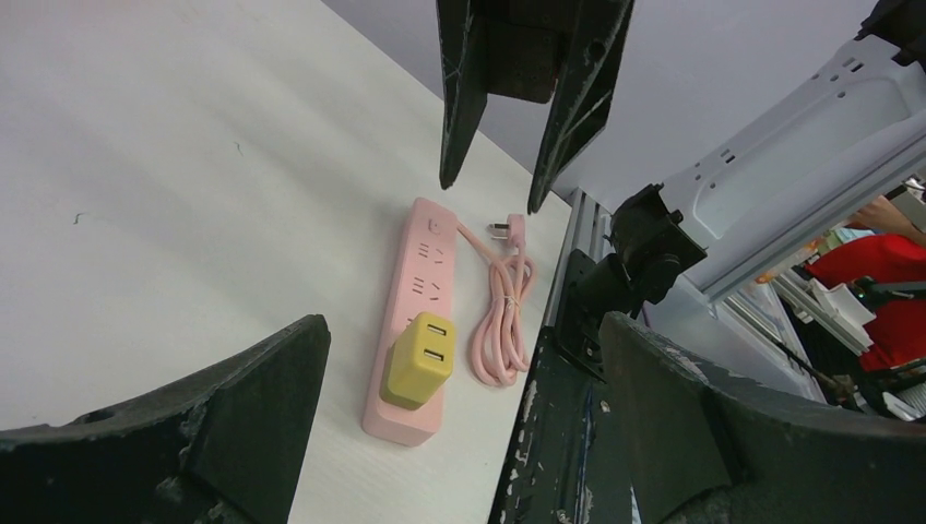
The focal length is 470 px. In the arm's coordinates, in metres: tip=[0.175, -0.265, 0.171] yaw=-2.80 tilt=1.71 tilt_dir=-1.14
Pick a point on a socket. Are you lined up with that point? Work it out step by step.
Socket: at (423, 277)
Spot straight below the gripper: (297, 505)
Error right in the picture ≈ 0.044 m
Error up in the picture ≈ 0.169 m
Picture right, in the arm's axes = (cos(yaw), sin(yaw)) = (cos(-2.80), sin(-2.80)) = (-0.942, -0.335)
Picture up, in the arm's axes = (-sin(yaw), cos(yaw)) = (0.335, -0.942)
Move = error right × picture right + error up × picture up = 0.044 × (-0.942, -0.335) + 0.169 × (0.335, -0.942) = (0.015, -0.174) m
Goal = tip + move = (0.175, -0.265) + (0.015, -0.174) = (0.190, -0.439) m
Length of the move = √(0.015² + (-0.174)²) = 0.175 m
Lined up (within 0.02 m)? 0.175 ≥ 0.02, so no
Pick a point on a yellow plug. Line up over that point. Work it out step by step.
Yellow plug: at (419, 359)
Spot straight below the gripper: (297, 505)
Error right in the picture ≈ 0.029 m
Error up in the picture ≈ 0.058 m
Picture right, in the arm's axes = (cos(yaw), sin(yaw)) = (cos(-2.80), sin(-2.80)) = (-0.942, -0.335)
Picture up, in the arm's axes = (-sin(yaw), cos(yaw)) = (0.335, -0.942)
Move = error right × picture right + error up × picture up = 0.029 × (-0.942, -0.335) + 0.058 × (0.335, -0.942) = (-0.008, -0.064) m
Goal = tip + move = (0.175, -0.265) + (-0.008, -0.064) = (0.167, -0.329) m
Length of the move = √((-0.008)² + (-0.064)²) = 0.064 m
Lined up to begin with (within 0.02 m)? 0.064 ≥ 0.02, so no
